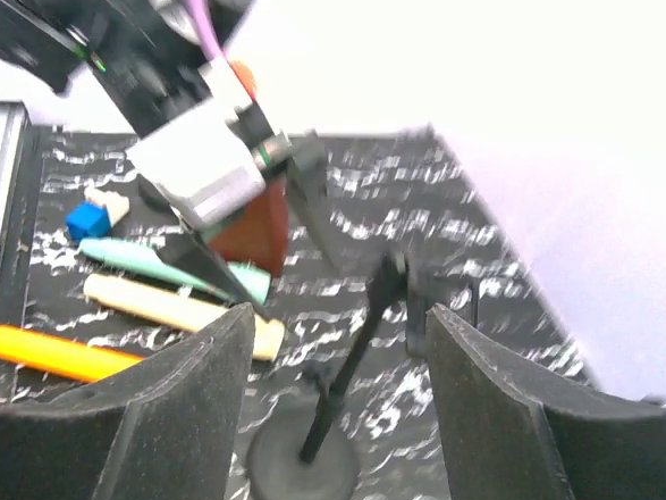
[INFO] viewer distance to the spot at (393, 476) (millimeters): 474
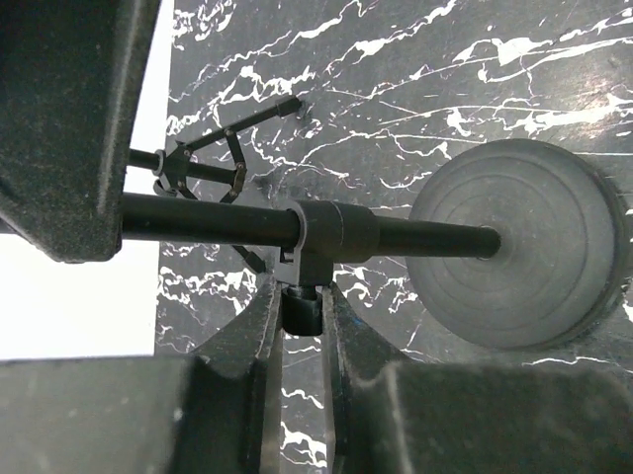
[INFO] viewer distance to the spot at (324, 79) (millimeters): 330
